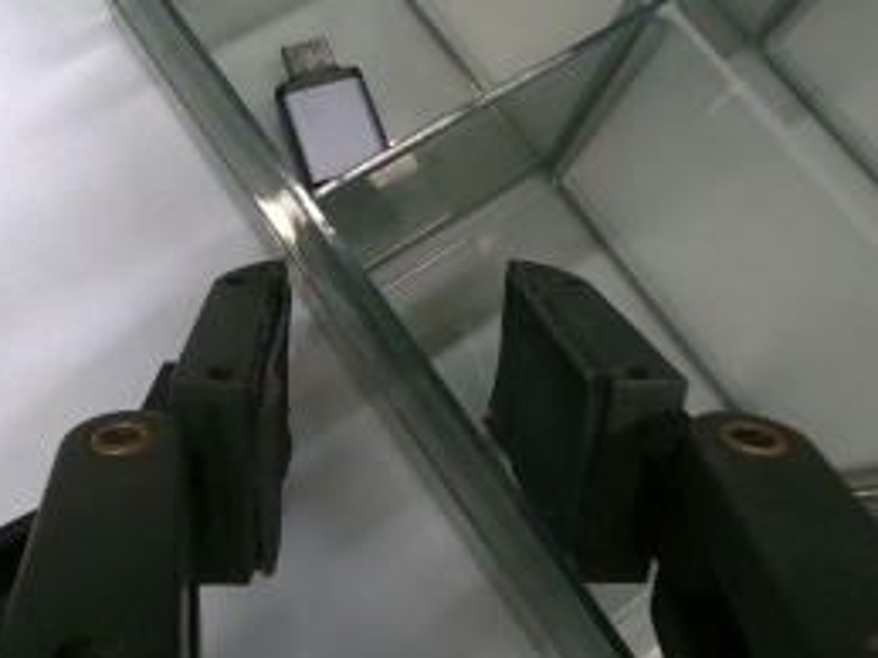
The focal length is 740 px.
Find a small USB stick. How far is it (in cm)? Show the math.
Position in the image: (327, 106)
Edges: (287, 121), (367, 93)
Size in the image = sqrt((367 - 287)^2 + (121 - 93)^2) = 85 px
Physical size ≈ 1.3 cm
Depth = focal length * physical size / size in the image = 740 * 1.3 / 85 = 11.3 cm
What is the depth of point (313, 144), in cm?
11.3
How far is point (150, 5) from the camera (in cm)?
8.3
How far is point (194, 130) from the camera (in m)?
0.122
